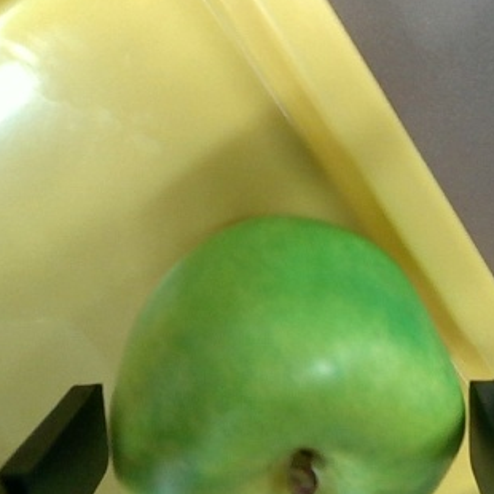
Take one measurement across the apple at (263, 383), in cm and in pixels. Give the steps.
Actual size ≈ 7.6 cm
Edges: (117, 383), (461, 383)
Apparent size = 461 - 117 = 344 px
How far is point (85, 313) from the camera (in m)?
0.184
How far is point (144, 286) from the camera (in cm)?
18.2
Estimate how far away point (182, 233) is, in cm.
17.7
